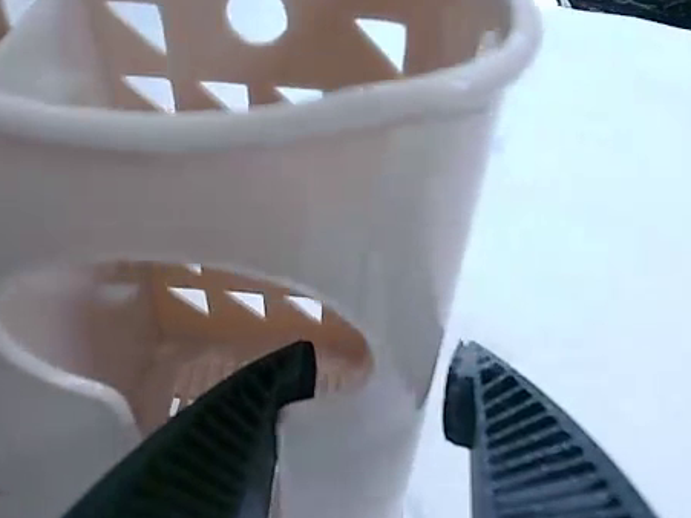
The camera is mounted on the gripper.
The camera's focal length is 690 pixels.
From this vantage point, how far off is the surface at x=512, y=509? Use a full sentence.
The z-distance from the camera to the surface at x=512, y=509 is 87 mm.

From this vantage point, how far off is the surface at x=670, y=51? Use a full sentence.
The z-distance from the camera to the surface at x=670, y=51 is 444 mm.

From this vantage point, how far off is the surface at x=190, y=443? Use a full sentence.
The z-distance from the camera to the surface at x=190, y=443 is 100 mm.

